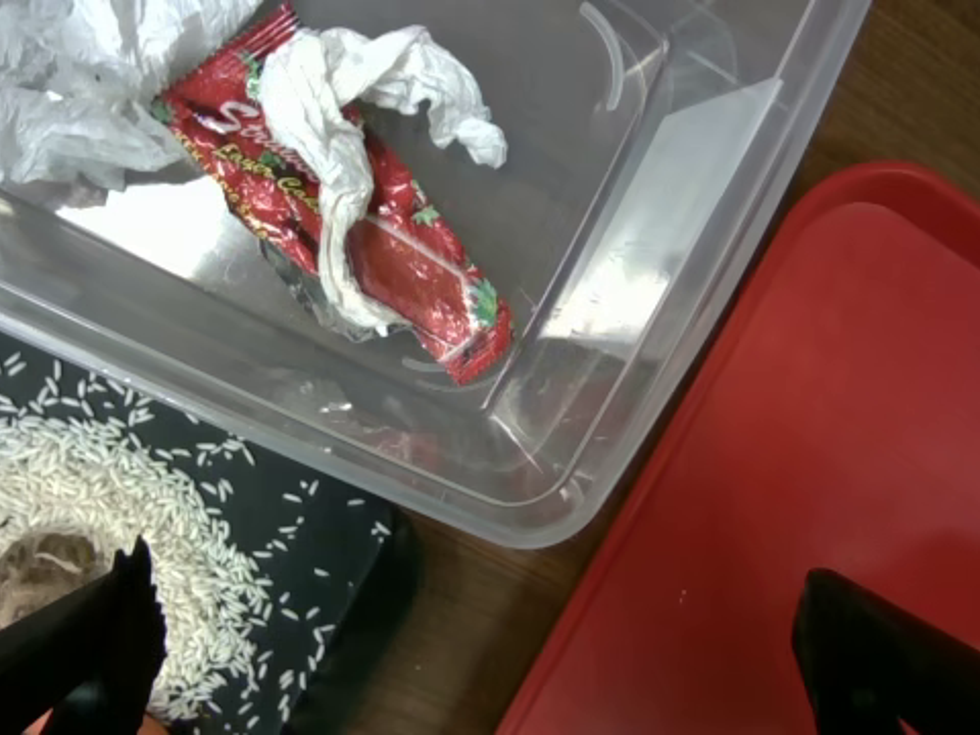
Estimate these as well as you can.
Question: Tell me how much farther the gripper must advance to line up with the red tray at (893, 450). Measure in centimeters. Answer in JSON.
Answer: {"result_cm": 16.9}

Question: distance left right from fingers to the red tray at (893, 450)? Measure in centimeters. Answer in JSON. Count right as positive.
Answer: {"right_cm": 17.9}

